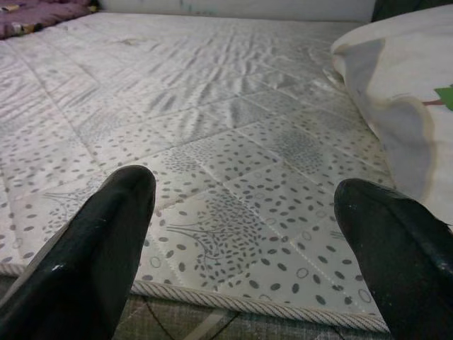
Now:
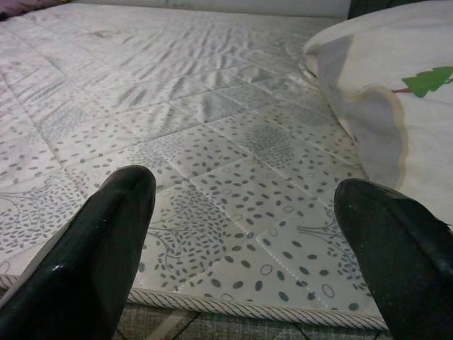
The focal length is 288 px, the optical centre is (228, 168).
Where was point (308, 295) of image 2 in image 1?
[345, 299]
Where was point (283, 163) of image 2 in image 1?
[313, 168]
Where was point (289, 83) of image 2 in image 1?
[315, 89]
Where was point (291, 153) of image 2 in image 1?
[321, 159]
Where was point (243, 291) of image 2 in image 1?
[280, 293]
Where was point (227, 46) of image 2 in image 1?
[251, 52]
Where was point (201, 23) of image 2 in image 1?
[224, 30]
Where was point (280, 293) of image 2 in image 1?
[317, 296]
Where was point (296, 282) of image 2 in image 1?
[333, 286]
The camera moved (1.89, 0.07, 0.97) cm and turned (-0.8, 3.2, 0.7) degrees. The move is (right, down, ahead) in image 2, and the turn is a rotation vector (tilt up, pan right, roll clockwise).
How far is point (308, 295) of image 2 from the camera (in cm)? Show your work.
Same point in image 1: (345, 299)
Lens distortion: small
Without the rotation = (345, 299) rotated by (0.8, -3.2, -0.7) degrees = (328, 290)
Parallax in x = 328 − 308 = 20 px
Pixels from centre = 328 − 228 = 100 px
Depth = (focal length × move right − pixels from centre × move ahead) / parallax = (288 × 1.89 − 100 × 0.97) / 20 = (544.32 − 97) / 20 = 447.32 / 20 = 22.4 cm
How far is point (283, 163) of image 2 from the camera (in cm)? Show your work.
Same point in image 1: (313, 168)
Lens distortion: small
Without the rotation = (313, 168) rotated by (0.8, -3.2, -0.7) degrees = (296, 163)
Parallax in x = 296 − 283 = 13 px
Pixels from centre = 296 − 228 = 68 px
Depth = (focal length × move right − pixels from centre × move ahead) / parallax = (288 × 1.89 − 68 × 0.97) / 13 = (544.32 − 65.96) / 13 = 478.36 / 13 = 36.8 cm
